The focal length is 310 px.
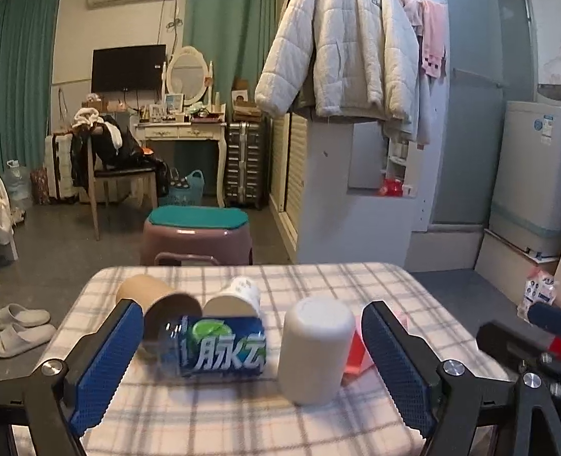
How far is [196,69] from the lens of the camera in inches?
95.27

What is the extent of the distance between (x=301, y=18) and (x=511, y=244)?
1.562 metres

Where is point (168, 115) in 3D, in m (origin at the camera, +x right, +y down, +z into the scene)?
(-0.917, -0.938, 2.359)

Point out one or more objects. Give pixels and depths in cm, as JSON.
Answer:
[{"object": "brown paper cup", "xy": [157, 309], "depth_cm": 31.2}, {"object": "blue-green bottle", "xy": [220, 347], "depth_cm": 29.1}, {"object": "plaid-covered table", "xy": [243, 435], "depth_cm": 24.5}, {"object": "purple stool", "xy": [198, 235], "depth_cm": 85.0}, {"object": "plain white cup", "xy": [317, 357], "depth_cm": 26.5}, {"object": "white patterned cup", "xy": [236, 301], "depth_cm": 35.7}]

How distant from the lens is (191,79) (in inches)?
96.26

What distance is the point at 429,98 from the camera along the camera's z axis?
1.262 meters

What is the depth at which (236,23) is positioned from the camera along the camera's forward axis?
7.706ft

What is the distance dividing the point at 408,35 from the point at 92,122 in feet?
5.691

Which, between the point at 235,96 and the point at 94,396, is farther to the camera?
the point at 235,96

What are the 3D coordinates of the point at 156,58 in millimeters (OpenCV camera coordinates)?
(-1077, -1525, 2338)

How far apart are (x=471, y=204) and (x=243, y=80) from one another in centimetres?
208.7

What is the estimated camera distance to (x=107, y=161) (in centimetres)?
168.2

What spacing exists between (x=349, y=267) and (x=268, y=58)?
80.4 centimetres

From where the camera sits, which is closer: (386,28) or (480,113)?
(386,28)

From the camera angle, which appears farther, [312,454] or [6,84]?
[6,84]

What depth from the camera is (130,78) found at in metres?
2.361

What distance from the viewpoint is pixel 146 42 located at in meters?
2.297

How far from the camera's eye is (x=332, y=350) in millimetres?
265
